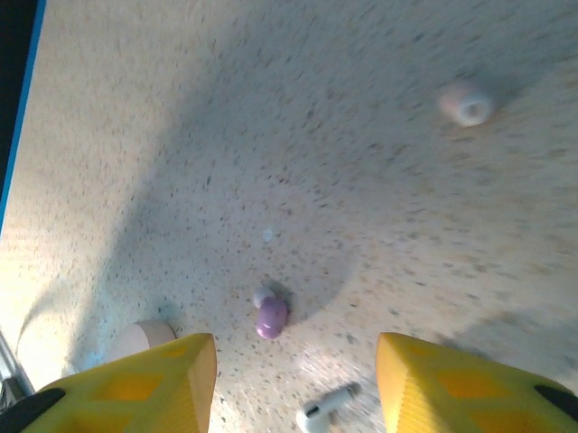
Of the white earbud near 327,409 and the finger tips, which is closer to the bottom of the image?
the white earbud near 327,409
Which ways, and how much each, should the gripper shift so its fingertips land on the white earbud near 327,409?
right by 1.6cm, down by 8.4cm, forward by 4.3cm
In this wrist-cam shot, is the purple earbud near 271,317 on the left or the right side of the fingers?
left
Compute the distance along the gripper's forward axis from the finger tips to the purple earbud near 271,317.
about 7.3cm
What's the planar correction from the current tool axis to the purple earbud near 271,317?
left by 1.1cm, down by 5.4cm
